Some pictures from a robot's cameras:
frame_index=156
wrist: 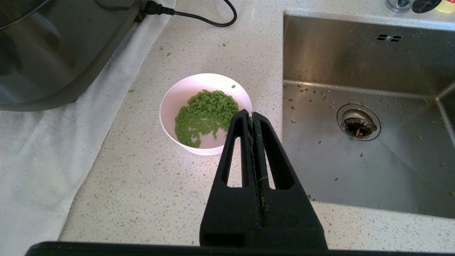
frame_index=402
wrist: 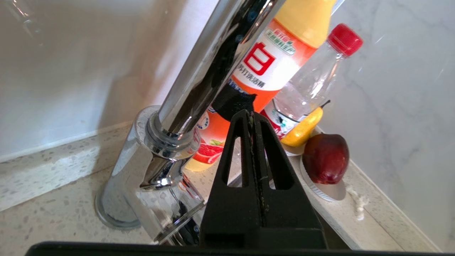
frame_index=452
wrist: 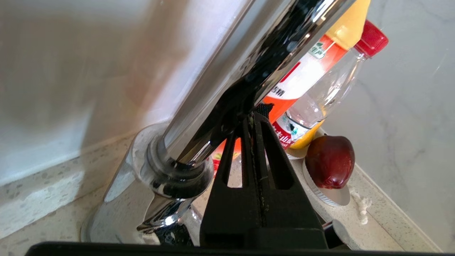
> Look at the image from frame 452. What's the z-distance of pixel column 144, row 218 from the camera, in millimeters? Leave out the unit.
116
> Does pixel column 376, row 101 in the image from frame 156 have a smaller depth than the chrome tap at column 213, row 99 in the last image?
No.
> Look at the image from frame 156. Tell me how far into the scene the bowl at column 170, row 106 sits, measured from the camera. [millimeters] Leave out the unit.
319
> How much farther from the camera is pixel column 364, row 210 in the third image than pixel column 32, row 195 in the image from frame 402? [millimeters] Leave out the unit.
235
